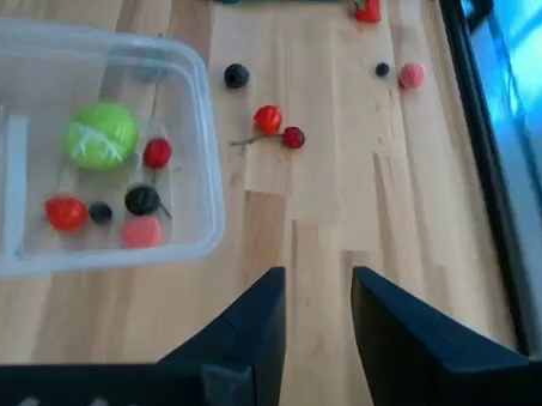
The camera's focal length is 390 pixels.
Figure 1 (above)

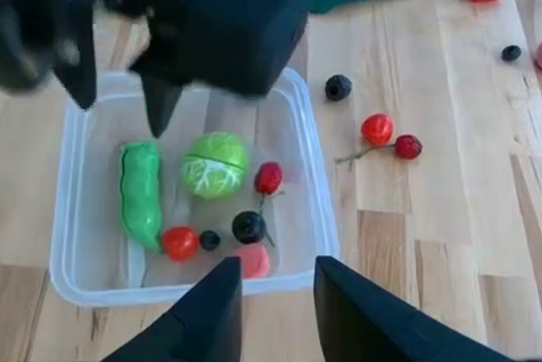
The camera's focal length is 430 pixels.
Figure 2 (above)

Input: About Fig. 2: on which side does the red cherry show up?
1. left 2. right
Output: 2
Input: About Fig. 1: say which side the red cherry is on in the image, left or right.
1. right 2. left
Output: 2
